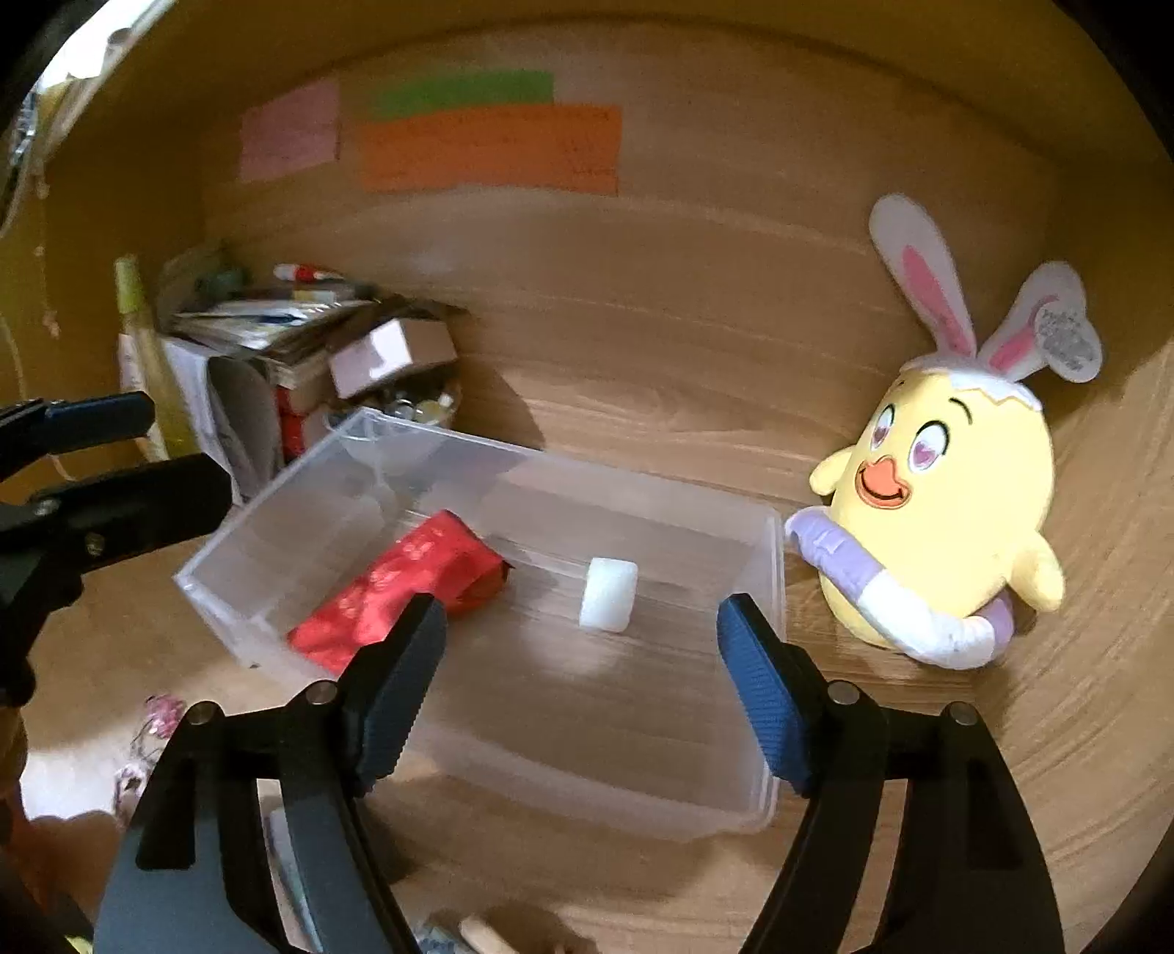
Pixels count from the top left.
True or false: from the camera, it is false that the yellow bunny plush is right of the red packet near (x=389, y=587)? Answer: false
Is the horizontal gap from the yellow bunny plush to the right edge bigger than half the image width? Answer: no
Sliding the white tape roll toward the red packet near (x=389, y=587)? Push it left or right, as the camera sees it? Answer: left
